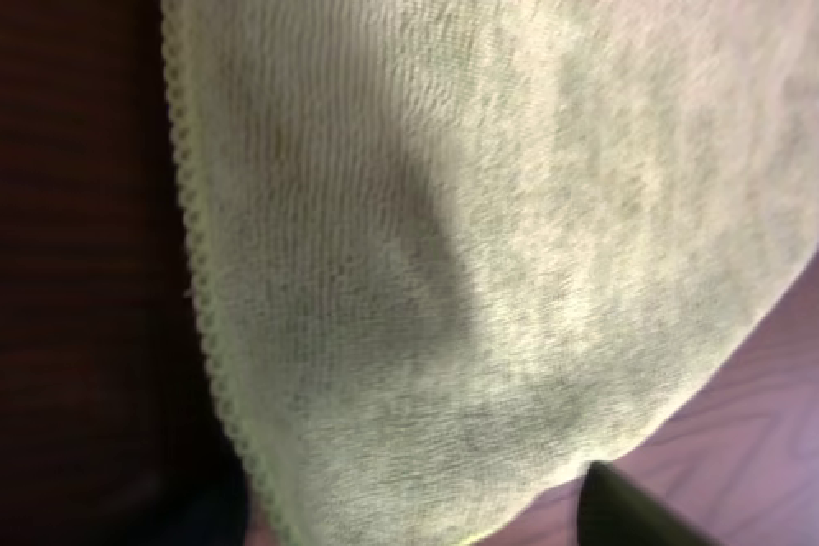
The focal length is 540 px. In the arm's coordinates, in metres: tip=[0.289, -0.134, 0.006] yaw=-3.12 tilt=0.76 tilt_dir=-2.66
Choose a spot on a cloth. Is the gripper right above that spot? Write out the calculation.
Cloth: pixel (507, 181)
Going straight down, the gripper lands at: (350, 455)
Error right in the picture ≈ 0.047 m
Error up in the picture ≈ 0.056 m
Picture right, in the arm's axes = (cos(yaw), sin(yaw)) = (cos(-3.12), sin(-3.12)) = (-1.000, -0.022)
Picture up, in the arm's axes = (-sin(yaw), cos(yaw)) = (0.022, -1.000)
Move = error right × picture right + error up × picture up = 0.047 × (-1.000, -0.022) + 0.056 × (0.022, -1.000) = (-0.046, -0.057) m
Target = tip + move = (0.289, -0.134) + (-0.046, -0.057) = (0.243, -0.191) m
Length of the move = √((-0.046)² + (-0.057)²) = 0.073 m
Lined up (within 0.02 m)? 0.073 ≥ 0.02, so no
